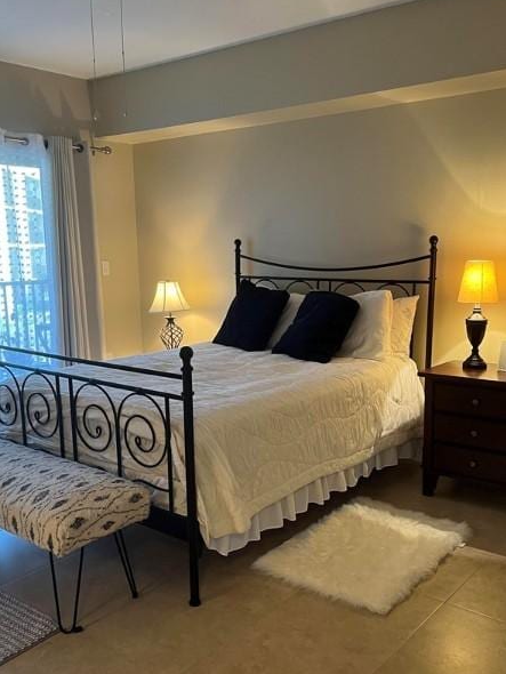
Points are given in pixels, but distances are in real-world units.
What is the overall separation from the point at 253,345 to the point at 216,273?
1118 mm

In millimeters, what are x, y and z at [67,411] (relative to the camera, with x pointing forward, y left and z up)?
(3103, 875, -355)

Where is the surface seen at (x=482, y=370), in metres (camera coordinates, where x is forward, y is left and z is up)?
(3.61, -1.26, -0.19)

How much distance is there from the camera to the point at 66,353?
197 inches

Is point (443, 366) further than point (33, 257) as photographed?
No

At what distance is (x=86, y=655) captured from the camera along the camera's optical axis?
2298 millimetres

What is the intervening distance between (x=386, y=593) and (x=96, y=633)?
1152 millimetres

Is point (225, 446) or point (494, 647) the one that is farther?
point (225, 446)

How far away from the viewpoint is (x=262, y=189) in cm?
482

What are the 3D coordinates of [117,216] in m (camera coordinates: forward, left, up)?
(5.51, 1.12, 0.99)

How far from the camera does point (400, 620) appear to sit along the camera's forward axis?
8.09 ft

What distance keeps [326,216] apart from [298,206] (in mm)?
239

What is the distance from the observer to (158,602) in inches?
104

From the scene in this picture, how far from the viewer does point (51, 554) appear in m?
2.44

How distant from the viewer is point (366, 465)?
12.0 ft

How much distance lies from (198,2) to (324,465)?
2.48 metres

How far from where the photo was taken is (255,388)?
10.5ft

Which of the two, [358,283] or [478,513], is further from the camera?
[358,283]

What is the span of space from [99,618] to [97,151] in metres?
3.79

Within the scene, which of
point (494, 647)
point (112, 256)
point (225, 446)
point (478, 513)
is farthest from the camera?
point (112, 256)

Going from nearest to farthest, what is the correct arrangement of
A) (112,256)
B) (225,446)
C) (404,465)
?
(225,446)
(404,465)
(112,256)

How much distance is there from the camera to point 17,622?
2505mm

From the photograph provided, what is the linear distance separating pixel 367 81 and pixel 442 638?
294cm
